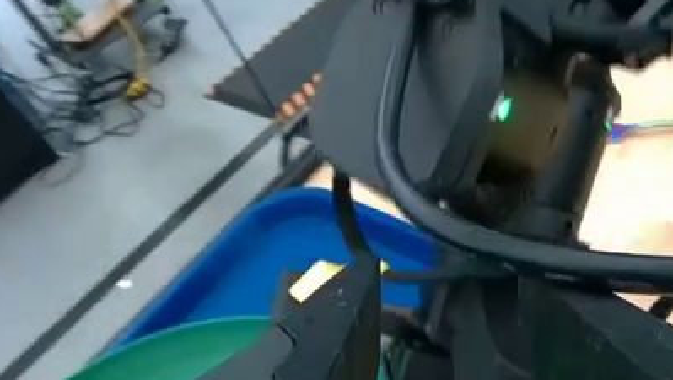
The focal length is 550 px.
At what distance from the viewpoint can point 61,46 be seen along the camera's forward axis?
2805 millimetres

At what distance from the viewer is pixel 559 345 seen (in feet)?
0.272

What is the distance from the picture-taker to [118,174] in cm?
223.3

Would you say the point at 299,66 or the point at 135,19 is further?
the point at 135,19

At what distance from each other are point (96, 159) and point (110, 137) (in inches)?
5.14

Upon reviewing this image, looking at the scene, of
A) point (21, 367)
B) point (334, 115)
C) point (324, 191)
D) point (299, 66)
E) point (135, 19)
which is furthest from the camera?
point (135, 19)

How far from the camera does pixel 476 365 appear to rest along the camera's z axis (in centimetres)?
18.1

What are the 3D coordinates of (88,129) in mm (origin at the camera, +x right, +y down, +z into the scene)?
(-1079, -267, 2541)

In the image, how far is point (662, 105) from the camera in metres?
0.494

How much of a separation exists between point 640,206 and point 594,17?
298 millimetres

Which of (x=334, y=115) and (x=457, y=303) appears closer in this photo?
(x=334, y=115)

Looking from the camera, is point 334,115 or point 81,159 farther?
point 81,159

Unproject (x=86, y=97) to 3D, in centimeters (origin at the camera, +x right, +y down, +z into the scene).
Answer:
(-112.7, -42.4, 263.5)

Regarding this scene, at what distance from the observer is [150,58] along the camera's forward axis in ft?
9.250

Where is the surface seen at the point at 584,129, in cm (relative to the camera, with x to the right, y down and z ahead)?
(9.4, -2.3, 19.7)

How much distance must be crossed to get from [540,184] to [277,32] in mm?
2544

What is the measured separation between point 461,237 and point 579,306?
2.9cm

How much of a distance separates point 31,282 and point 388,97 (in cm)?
210.7

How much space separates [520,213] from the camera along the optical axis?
0.192 meters

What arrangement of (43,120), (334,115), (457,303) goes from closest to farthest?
(334,115)
(457,303)
(43,120)

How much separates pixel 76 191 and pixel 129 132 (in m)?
0.339

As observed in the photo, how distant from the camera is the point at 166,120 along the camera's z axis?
2408 millimetres

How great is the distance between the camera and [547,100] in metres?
0.173
